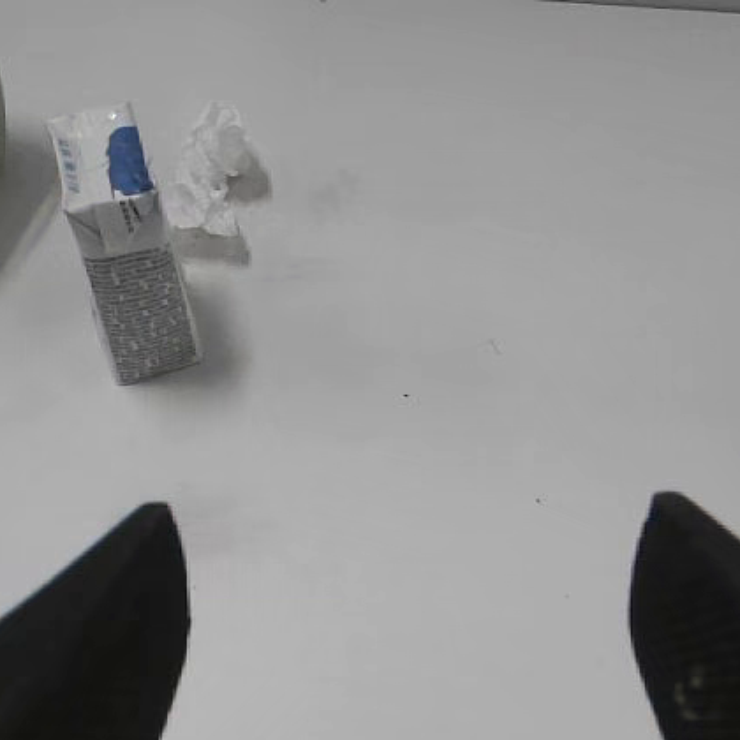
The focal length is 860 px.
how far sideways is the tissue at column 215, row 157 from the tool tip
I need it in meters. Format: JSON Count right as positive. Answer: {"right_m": -0.099}
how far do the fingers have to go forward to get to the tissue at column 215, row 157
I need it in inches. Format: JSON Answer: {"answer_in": 14.7}
